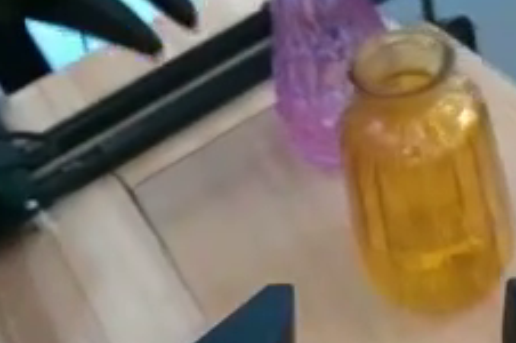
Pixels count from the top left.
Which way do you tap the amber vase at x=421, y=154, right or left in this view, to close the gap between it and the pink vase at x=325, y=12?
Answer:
left
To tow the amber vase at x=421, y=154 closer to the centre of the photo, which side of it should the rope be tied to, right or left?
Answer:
left
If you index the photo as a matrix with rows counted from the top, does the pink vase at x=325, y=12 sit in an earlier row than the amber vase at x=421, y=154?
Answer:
yes
